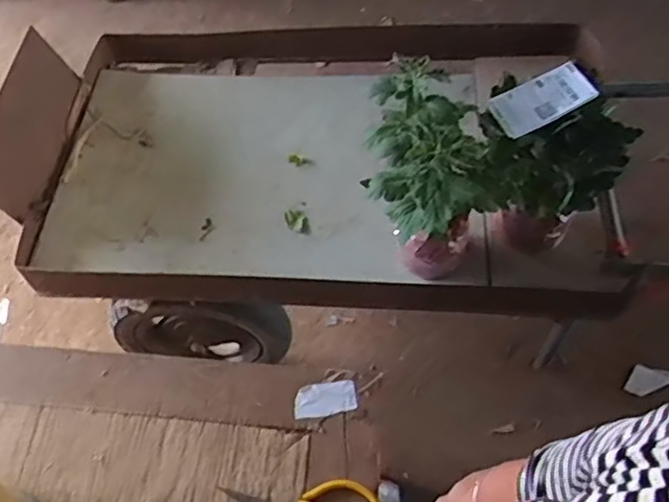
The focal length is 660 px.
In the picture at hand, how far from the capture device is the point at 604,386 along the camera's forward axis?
65.34 inches

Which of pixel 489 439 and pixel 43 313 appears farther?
pixel 43 313

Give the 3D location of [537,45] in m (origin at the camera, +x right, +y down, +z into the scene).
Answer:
(0.471, -0.478, 1.567)

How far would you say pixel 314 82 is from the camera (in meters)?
1.531

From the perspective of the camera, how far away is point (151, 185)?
1414 mm

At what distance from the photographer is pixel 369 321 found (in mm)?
1748

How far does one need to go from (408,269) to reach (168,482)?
0.587m

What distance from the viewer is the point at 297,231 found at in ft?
4.287

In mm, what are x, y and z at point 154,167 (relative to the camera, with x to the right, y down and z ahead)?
(-395, -182, 1424)

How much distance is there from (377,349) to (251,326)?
487mm

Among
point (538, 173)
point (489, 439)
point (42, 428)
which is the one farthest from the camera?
point (489, 439)

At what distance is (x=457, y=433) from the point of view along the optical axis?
1.501 metres

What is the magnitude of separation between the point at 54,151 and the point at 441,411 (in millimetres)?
1033

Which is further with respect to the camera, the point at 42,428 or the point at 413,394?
the point at 413,394

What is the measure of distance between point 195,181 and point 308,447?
0.722m

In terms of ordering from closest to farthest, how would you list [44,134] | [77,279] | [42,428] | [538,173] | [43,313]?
[42,428]
[538,173]
[77,279]
[44,134]
[43,313]

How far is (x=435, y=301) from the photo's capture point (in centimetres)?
114.7

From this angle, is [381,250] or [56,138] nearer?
[381,250]

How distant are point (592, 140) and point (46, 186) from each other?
40.50 inches

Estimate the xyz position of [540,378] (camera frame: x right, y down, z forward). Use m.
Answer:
(0.516, 0.319, 1.691)

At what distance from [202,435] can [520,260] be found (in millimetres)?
683

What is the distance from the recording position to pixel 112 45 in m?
1.511

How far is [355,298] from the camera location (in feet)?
3.848
